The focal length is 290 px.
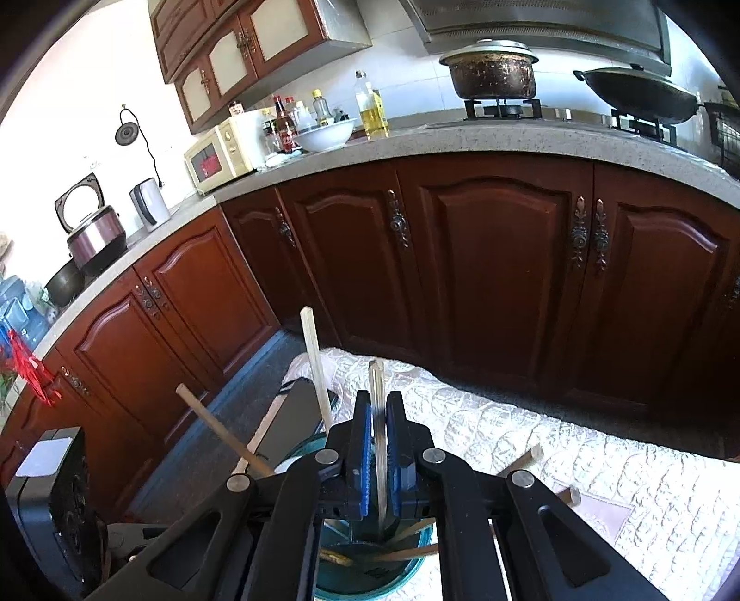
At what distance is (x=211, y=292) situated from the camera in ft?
3.309

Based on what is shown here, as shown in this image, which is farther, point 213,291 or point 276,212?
point 213,291

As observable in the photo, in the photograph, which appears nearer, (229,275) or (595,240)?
(595,240)

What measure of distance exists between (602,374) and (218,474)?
52.42 inches

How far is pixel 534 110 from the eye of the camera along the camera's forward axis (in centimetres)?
47.4

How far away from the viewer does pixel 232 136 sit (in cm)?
88.9

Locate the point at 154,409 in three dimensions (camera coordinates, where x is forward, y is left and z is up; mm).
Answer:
(868, 880, -326)

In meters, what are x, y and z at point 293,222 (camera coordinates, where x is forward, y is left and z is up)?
(0.803, 0.241, 0.325)

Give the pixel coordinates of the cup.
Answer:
(333,583)

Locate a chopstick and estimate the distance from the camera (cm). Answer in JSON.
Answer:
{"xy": [378, 438], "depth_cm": 11.6}

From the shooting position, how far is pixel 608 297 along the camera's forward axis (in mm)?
444

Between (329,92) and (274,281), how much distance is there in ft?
2.922

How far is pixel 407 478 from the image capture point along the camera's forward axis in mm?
72

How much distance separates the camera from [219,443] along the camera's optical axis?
100.7cm

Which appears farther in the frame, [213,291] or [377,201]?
[213,291]

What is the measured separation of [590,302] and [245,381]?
4.413 feet

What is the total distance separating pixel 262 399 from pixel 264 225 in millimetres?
716

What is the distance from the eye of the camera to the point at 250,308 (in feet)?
3.924

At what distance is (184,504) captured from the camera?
796 millimetres
